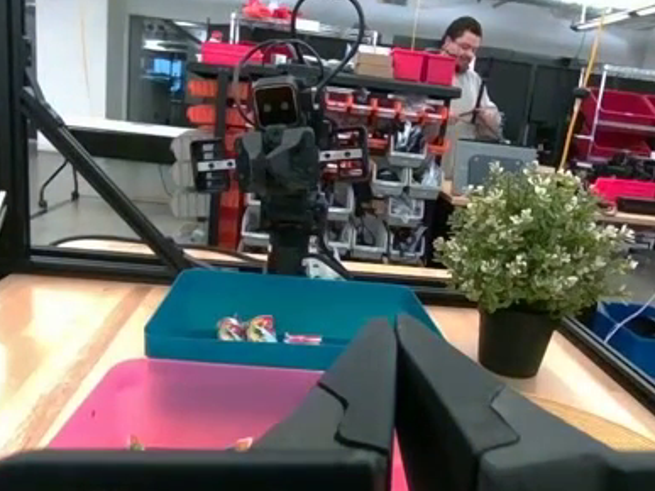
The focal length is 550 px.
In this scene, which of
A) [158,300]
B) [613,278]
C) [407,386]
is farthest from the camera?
[158,300]

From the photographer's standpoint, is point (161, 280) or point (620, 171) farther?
point (620, 171)

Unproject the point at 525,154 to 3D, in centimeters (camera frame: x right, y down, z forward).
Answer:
(85.5, -39.0, 234.4)

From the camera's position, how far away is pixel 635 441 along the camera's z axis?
1.533 ft

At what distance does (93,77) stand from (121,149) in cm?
119.4

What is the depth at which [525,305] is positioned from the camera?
529mm

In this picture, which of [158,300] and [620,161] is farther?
[620,161]

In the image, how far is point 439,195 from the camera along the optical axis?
2.374 m

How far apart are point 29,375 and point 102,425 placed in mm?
170

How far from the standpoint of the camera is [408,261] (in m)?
2.360

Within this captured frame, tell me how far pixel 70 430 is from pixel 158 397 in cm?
8.4

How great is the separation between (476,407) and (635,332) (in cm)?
303.0

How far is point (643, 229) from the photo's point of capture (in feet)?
7.778

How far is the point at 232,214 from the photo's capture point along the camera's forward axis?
2.705 meters

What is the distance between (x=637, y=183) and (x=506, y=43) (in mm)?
2424

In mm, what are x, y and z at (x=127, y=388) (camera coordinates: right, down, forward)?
(-141, 101, 388)

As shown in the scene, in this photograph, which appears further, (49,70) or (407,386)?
(49,70)

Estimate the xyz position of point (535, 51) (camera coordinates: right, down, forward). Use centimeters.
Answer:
(178.6, -166.1, 464.3)

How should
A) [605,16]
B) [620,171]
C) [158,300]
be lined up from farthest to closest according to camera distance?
[605,16]
[620,171]
[158,300]

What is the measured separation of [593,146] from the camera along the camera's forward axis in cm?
346.7

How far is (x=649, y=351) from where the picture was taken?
8.077ft

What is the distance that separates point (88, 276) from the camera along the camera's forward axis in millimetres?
730

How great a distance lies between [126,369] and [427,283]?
50.8 centimetres
